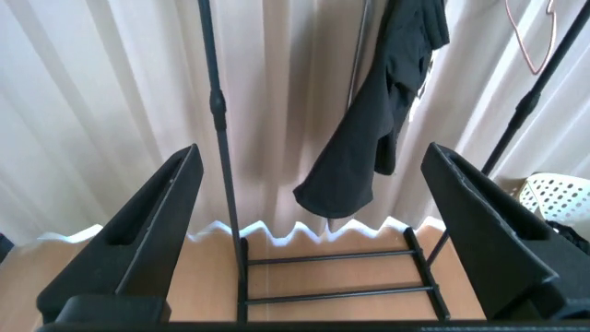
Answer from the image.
**Given 2 m, is point (241, 100) nearer the camera than that? Reply YES or NO.**
YES

**Checking: how far is point (134, 164) from my camera right now? (in m)**
roughly 1.089 m

**Depth check: which is nearer the camera, point (527, 172) or point (504, 98)?**
point (504, 98)

**What is the distance between the camera and point (335, 231)? (in m)**
roughly 1.322 m

**Which is nearer in depth, point (143, 166) or point (376, 14)?**
point (376, 14)

